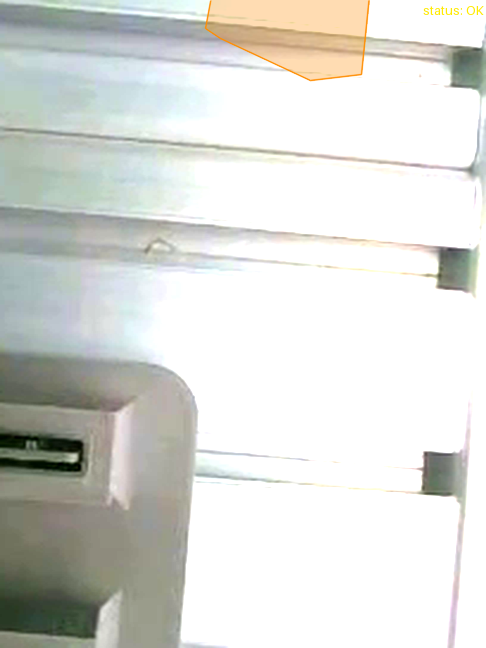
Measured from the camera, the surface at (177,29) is 0.184 m away.
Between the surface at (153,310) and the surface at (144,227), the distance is 0.016 m.
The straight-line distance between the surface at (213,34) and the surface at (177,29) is 0.007 m.
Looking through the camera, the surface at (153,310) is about 0.178 m away.
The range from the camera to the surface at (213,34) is 0.185 m.
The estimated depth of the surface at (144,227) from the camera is 0.181 m.
